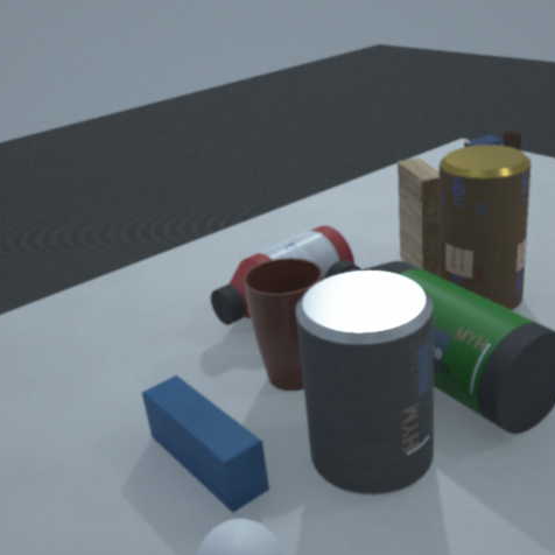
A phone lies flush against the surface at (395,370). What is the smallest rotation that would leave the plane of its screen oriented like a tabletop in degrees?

90 degrees

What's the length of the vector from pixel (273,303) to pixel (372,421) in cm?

11.6 centimeters

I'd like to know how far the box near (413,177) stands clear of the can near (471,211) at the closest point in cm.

1.5 centimeters

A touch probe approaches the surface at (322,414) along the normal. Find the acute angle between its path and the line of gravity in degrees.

90 degrees

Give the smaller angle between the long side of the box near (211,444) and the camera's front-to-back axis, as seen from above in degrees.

36 degrees

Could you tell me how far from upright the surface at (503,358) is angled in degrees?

48 degrees

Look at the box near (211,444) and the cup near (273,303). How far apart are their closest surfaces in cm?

6.0 centimeters

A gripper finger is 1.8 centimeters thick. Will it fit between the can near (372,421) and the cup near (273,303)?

yes

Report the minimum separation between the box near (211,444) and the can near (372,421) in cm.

2.9 centimeters

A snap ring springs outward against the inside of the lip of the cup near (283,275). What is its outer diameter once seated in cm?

5.1 centimeters

